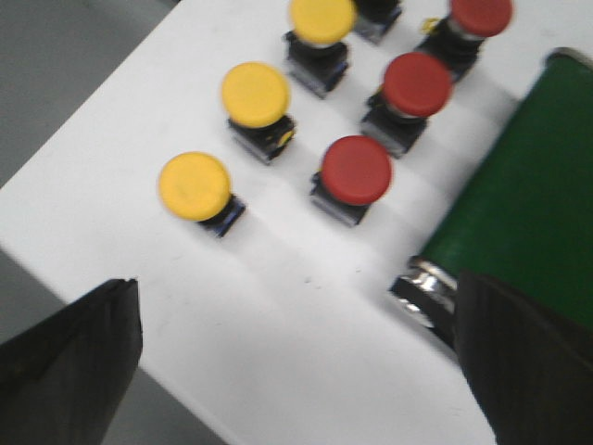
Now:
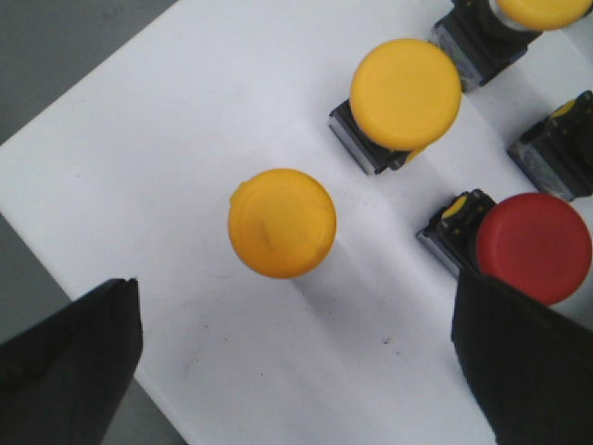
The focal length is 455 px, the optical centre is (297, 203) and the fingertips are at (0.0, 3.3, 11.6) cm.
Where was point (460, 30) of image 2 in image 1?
[295, 59]
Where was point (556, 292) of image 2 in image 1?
[373, 194]
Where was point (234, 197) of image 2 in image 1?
[161, 173]
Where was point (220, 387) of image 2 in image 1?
[188, 339]
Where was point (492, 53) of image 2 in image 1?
[321, 67]
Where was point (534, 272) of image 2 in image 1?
[357, 183]
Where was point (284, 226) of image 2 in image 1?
[195, 185]
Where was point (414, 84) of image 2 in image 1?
[258, 85]
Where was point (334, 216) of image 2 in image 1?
[227, 176]
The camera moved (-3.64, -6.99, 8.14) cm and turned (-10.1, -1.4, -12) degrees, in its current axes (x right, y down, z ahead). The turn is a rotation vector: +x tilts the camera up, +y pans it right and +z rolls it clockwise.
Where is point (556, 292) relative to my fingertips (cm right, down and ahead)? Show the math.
Same point in image 1: (373, 194)
Lens distortion: small
Corrected for the turn = (373, 194) rotated by (10.1, 1.4, 12) degrees = (394, 131)
Disparity in x = 394 − 556 = -162 px
Pixels from centre = 394 − 297 = 97 px
Depth = (focal length × move right − pixels from centre × move ahead) / disparity = (455 × (-3.64) − 97 × 8.14) / (-162) = (-1656.2 − 789.58) / (-162) = -2445.78 / (-162) = 15.1 cm
Right of the camera = (x − centre x) × depth / focal length = (556 − 297) × 15.1 / 455 = 8.6 cm
Down from the camera = (y − centre y) × depth / focal length = (292 − 203) × 15.1 / 455 = 3.0 cm
Offset = (right, down, depth) − fingertips = (8.6, 3.0, 15.1) − (0.0, 3.3, 11.6) = (8.6, -0.3, 3.5) cm
Between the fingers? no
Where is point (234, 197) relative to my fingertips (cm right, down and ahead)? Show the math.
Same point in image 1: (161, 173)
Lens distortion: small
Corrected for the turn = (161, 173) rotated by (10.1, 1.4, 12) degrees = (187, 64)
Disparity in y = 64 − 197 = -133 px
Pixels from centre = 64 − 203 = -139 px
Depth = (focal length × move down − pixels from centre × move ahead) / disparity = (455 × (-6.99) − (-139) × 8.14) / (-133) = (-3180.45 − (-1131.46)) / (-133) = -2048.99 / (-133) = 15.4 cm
Right of the camera = (x − centre x) × depth / focal length = (234 − 297) × 15.4 / 455 = -2.1 cm
Down from the camera = (y − centre y) × depth / focal length = (197 − 203) × 15.4 / 455 = -0.2 cm
Offset = (right, down, depth) − fingertips = (-2.1, -0.2, 15.4) − (0.0, 3.3, 11.6) = (-2.1, -3.5, 3.8) cm
Between the fingers? no
